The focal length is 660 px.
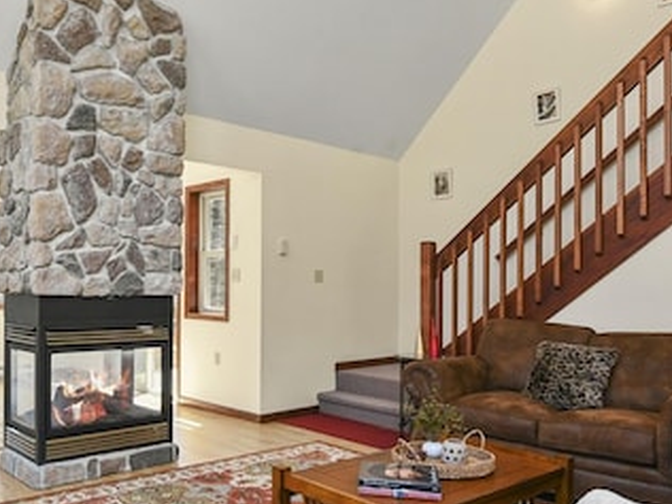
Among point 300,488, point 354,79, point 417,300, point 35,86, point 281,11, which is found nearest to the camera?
point 300,488

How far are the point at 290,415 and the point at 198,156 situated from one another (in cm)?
232

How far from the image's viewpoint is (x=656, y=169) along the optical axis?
480cm

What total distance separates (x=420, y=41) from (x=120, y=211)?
2.99 m

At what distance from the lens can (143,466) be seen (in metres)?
3.97

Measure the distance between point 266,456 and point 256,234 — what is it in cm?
189

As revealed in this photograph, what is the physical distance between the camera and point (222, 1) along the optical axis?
438cm

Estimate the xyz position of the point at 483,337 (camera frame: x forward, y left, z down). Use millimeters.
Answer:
(4844, -1010, 609)

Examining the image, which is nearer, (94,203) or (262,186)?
(94,203)

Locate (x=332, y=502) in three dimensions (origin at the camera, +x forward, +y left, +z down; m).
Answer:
(2.36, 0.02, 0.90)

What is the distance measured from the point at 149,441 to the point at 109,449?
0.98ft

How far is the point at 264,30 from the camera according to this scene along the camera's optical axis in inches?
186

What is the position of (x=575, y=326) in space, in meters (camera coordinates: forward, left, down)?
(4.71, -1.57, 0.51)

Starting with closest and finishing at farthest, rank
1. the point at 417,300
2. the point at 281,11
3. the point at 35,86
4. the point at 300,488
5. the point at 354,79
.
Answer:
1. the point at 300,488
2. the point at 35,86
3. the point at 281,11
4. the point at 354,79
5. the point at 417,300

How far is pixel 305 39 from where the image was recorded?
497 cm

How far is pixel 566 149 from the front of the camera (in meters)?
5.10

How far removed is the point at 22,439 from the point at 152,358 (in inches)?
36.7

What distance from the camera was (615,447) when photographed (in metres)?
3.58

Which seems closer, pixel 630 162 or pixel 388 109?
pixel 630 162

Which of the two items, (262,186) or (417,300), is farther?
(417,300)

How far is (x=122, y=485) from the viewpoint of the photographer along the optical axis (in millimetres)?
3551

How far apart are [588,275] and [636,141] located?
996 mm

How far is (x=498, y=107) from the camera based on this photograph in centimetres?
603
